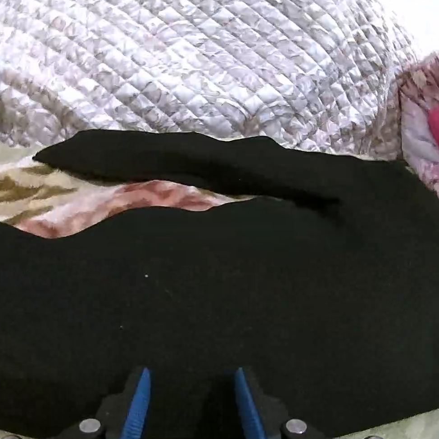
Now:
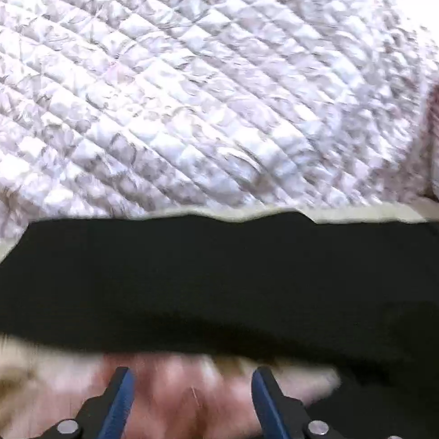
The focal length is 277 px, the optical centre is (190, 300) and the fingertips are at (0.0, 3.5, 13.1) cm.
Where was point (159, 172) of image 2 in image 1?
[175, 110]
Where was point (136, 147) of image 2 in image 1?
[161, 92]
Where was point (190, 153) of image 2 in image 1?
[198, 99]
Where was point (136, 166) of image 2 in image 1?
[160, 104]
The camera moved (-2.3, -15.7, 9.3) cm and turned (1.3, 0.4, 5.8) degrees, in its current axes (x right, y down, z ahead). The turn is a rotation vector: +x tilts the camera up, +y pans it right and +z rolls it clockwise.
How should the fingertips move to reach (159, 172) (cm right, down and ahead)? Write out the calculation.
In image 1: (175, 110)
Lens distortion: too large to triangulate
Depth by eye ≈ 29.9 cm
Right of the camera ≈ -3.7 cm
Down from the camera ≈ -14.9 cm
From the fingertips = (right, down, depth) − fingertips = (-3.7, -14.9, 29.9) − (0.0, 3.5, 13.1) = (-3.7, -18.4, 16.8) cm
Between the fingers? no
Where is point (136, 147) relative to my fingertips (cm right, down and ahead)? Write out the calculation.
In image 1: (161, 92)
Lens distortion: too large to triangulate
Depth by eye ≈ 27.7 cm
Right of the camera ≈ -6.2 cm
Down from the camera ≈ -17.3 cm
From the fingertips = (right, down, depth) − fingertips = (-6.2, -17.3, 27.7) − (0.0, 3.5, 13.1) = (-6.2, -20.8, 14.6) cm
Between the fingers? no
